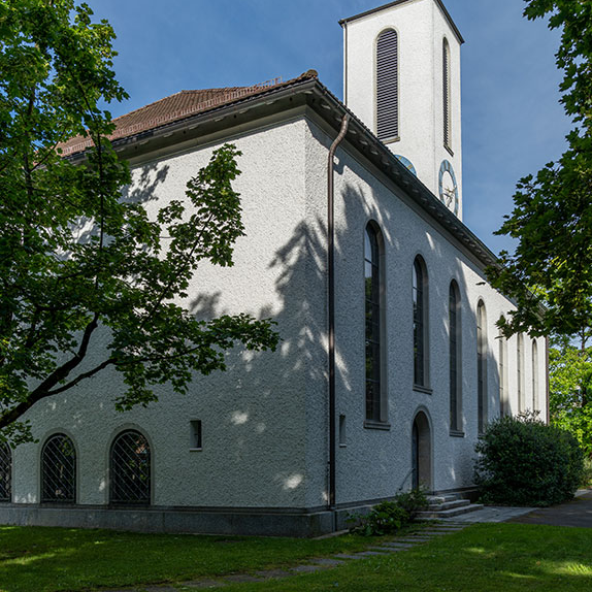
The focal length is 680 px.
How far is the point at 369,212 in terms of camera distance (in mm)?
15755

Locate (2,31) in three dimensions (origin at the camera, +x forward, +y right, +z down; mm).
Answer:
(6186, -2650, -2390)

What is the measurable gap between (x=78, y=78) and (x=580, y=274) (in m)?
7.43

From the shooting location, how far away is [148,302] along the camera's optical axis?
1084cm

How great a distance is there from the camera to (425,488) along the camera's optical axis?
1560 centimetres

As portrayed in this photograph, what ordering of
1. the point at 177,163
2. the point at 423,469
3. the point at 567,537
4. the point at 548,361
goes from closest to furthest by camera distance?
the point at 567,537 → the point at 177,163 → the point at 423,469 → the point at 548,361

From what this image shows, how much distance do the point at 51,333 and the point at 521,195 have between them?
685cm

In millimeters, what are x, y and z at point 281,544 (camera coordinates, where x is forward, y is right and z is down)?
(11416, -249, 4135)

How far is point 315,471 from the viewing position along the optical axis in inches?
493

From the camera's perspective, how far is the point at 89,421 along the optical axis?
15186mm

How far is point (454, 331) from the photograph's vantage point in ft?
71.5

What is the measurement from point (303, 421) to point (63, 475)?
21.0ft

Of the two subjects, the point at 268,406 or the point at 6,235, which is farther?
the point at 268,406

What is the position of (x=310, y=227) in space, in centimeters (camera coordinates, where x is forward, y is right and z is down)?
(1317, 29, -132)

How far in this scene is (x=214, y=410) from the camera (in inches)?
530

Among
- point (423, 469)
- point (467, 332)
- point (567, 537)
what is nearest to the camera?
point (567, 537)

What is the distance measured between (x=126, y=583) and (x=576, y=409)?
30.8 m

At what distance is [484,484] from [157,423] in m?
11.5

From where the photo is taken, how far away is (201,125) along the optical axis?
14.4 meters

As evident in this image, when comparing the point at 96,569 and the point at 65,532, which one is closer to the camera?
the point at 96,569

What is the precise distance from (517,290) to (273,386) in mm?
5061

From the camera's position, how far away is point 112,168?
34.0 feet

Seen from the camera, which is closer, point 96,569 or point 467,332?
point 96,569
